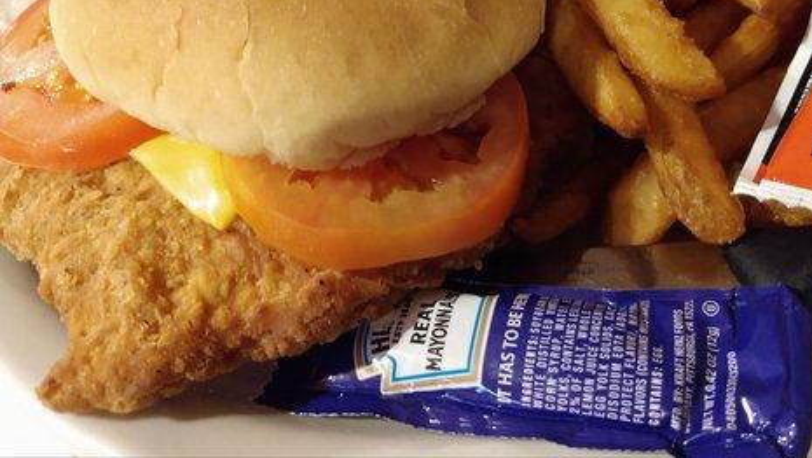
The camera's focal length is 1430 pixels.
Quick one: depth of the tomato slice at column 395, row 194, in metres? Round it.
roughly 0.32 metres
